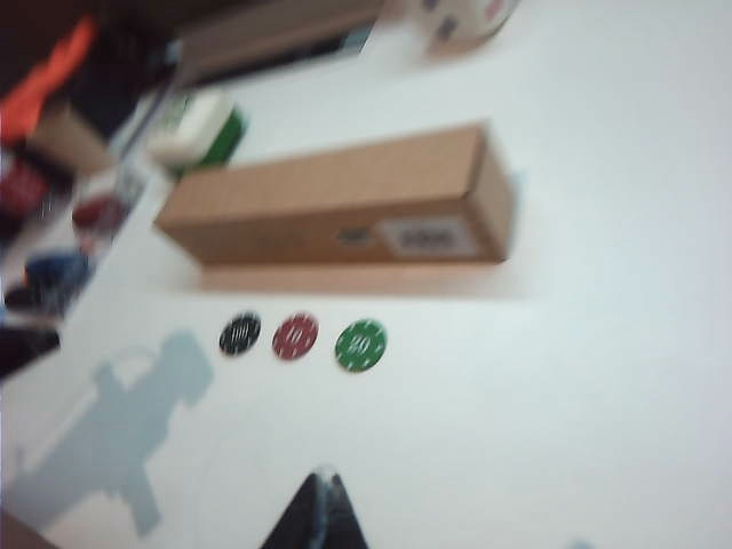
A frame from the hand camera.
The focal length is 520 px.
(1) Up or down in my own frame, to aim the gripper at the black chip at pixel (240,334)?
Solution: down
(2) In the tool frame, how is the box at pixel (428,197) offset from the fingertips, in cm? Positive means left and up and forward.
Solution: -3.7, -4.0, 22.2
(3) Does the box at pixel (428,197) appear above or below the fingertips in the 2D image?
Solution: above
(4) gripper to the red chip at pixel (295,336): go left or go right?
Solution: left
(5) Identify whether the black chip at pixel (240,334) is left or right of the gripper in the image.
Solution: left
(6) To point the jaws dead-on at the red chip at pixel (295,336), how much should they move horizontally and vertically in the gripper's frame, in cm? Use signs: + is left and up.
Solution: 5.2, -15.7
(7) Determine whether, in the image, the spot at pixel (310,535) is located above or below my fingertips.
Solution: below
